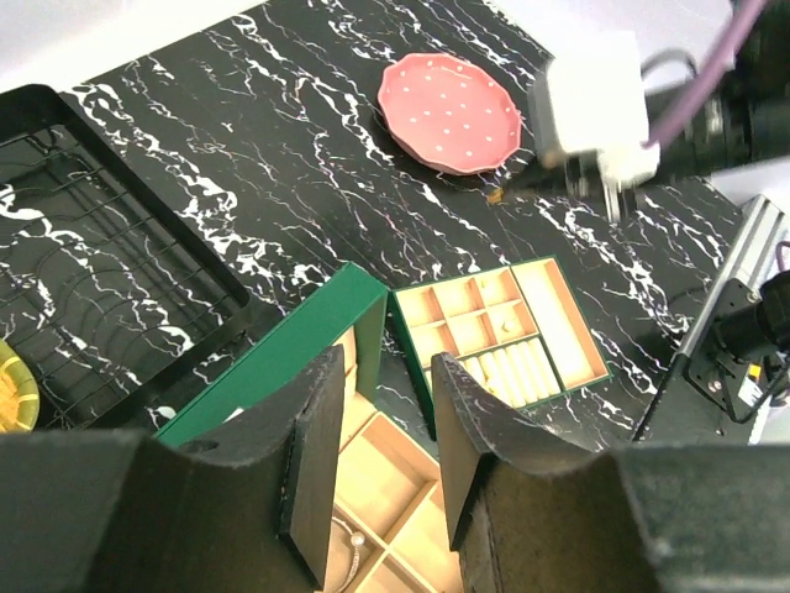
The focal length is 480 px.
Would moving the gripper 10 centimeters in its pointing direction leave it still before the green box @ (509, 297)? (yes/no)
yes
In this wrist-cam shot, is the black dish rack @ (119, 302) on the left or the right side of the fingers?
left
Distance of the yellow woven dish @ (17, 383) from the gripper fingertips? Answer in centimetres.
33.5 centimeters
Should you shift left or right to be lined up with the green box @ (509, 297)?
right
